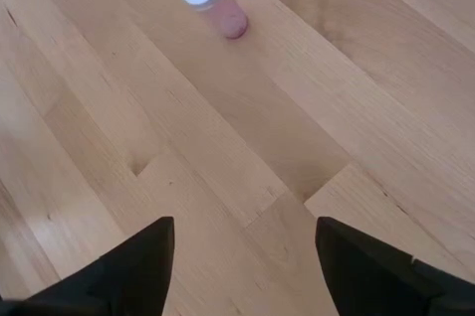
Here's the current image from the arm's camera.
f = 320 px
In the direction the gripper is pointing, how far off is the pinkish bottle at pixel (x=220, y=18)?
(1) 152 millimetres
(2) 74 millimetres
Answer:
(1)
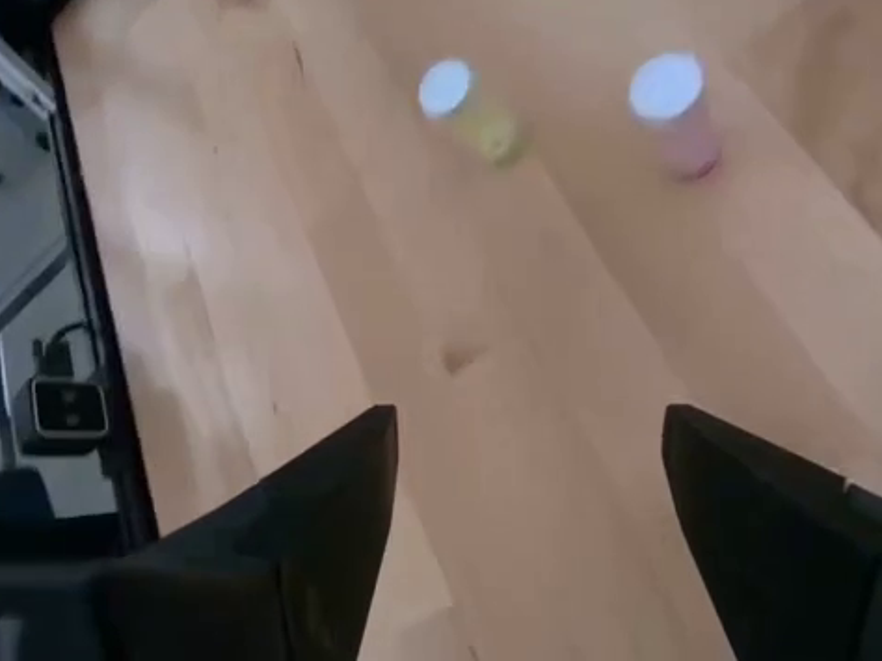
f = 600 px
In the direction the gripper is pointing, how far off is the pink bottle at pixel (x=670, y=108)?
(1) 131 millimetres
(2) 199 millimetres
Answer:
(1)
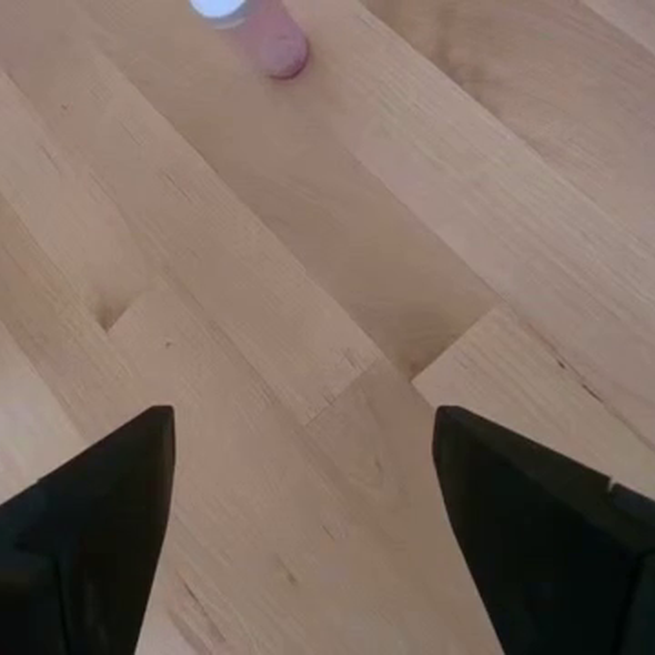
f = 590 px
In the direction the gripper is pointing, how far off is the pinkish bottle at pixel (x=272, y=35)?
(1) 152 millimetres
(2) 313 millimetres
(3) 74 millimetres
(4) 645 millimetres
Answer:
(1)
